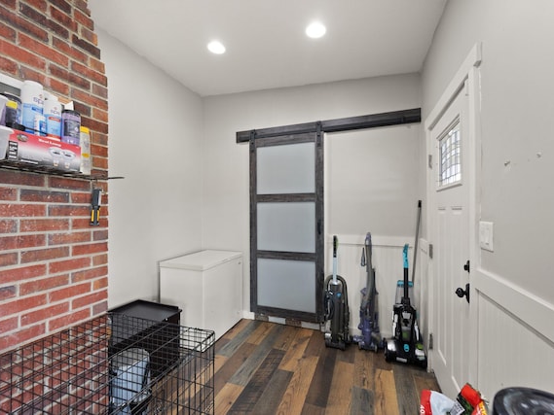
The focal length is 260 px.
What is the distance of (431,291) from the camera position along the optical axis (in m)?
2.12

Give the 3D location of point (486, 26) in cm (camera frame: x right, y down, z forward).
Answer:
(93, -80, 119)

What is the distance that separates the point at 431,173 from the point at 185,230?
2505 mm

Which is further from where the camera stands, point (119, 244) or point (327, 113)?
point (327, 113)

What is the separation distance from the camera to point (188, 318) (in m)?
2.47

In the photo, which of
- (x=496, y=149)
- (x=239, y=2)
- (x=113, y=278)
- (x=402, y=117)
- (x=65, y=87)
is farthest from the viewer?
(x=402, y=117)

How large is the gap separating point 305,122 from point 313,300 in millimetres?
1975

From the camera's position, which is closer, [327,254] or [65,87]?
[65,87]

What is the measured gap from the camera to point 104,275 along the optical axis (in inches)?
60.9

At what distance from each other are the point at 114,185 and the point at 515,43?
2.47m

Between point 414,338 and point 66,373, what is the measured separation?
2.47 meters

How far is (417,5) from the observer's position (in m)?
1.79

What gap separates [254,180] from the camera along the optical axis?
3119 mm

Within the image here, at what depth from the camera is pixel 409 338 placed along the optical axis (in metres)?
2.28

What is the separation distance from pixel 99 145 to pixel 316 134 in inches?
80.4

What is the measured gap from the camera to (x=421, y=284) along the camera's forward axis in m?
2.47

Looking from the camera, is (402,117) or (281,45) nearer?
(281,45)

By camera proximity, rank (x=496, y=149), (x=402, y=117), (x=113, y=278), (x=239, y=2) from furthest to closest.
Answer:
(x=402, y=117) > (x=113, y=278) > (x=239, y=2) > (x=496, y=149)

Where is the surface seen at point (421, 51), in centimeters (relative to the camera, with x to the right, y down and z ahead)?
(124, -135, 230)

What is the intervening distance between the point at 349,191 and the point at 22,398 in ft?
8.95

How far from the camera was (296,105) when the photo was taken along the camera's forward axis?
3.00m

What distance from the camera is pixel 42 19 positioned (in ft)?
4.14

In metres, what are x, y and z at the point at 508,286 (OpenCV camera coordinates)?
(0.86, 0.29, 1.00)
